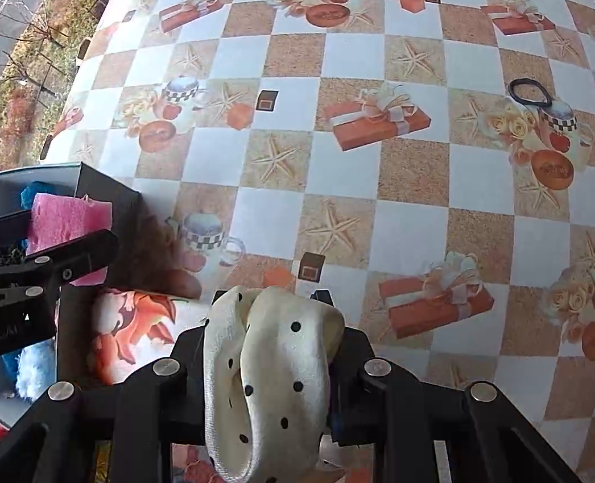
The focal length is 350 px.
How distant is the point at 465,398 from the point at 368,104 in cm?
30.4

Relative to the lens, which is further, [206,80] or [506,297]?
[206,80]

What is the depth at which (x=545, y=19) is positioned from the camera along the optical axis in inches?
11.31

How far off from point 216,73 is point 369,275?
277 mm

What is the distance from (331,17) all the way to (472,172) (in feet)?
0.768

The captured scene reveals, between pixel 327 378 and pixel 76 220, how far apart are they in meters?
0.145

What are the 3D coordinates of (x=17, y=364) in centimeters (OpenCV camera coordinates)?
(-32.6, 15.7, 29.9)

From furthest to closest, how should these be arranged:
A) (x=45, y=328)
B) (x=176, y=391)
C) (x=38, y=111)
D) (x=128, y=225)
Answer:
1. (x=38, y=111)
2. (x=128, y=225)
3. (x=45, y=328)
4. (x=176, y=391)

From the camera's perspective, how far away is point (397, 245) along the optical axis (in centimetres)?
29.5

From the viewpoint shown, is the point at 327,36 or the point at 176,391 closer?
the point at 176,391

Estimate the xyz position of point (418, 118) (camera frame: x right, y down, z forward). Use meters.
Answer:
(0.118, -0.115, 0.307)

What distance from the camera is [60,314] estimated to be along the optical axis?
0.793 feet

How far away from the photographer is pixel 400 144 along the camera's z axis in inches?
12.13

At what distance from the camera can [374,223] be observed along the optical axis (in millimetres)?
302

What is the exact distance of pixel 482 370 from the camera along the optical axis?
0.863 feet

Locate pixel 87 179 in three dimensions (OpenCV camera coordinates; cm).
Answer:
(-18.8, -5.2, 27.0)

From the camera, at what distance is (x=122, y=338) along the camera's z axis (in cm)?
26.1

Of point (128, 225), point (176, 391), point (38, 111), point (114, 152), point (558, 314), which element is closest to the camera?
point (176, 391)

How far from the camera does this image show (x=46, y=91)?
1.331 meters

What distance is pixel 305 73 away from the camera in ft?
1.109

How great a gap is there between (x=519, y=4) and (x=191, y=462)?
2.102 ft

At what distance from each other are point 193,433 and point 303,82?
1.120 ft

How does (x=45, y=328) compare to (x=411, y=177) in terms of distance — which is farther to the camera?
(x=411, y=177)
